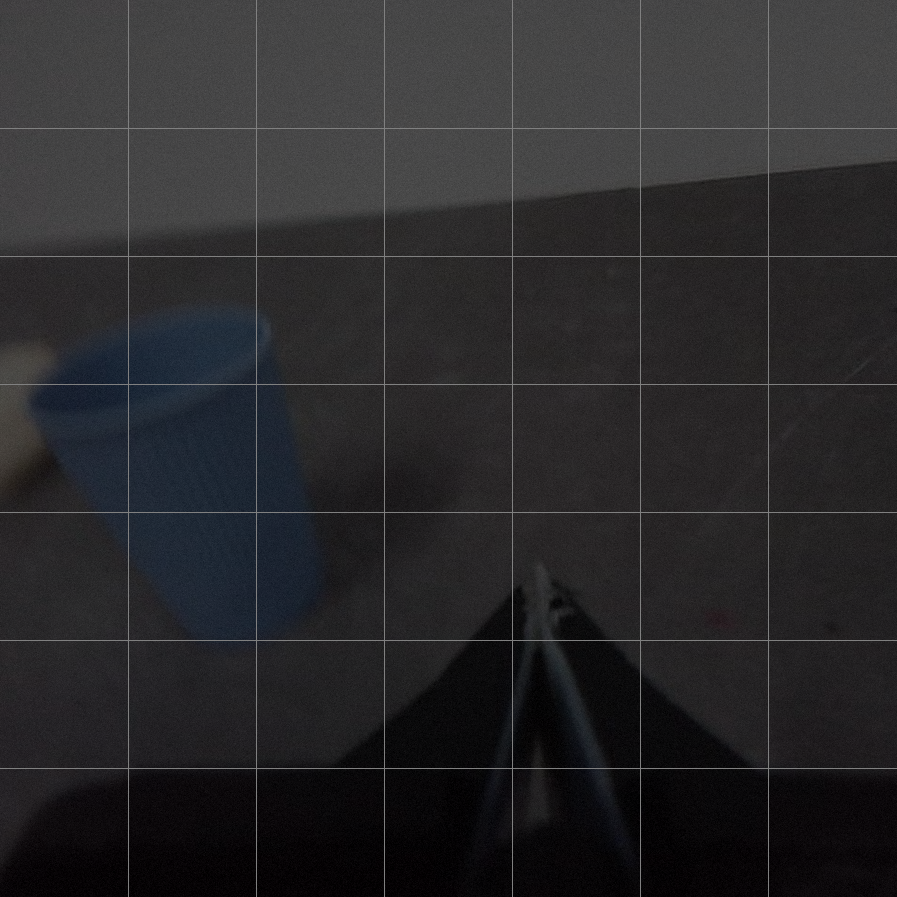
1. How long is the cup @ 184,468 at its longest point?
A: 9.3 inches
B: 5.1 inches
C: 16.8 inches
B
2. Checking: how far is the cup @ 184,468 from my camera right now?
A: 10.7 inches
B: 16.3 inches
A
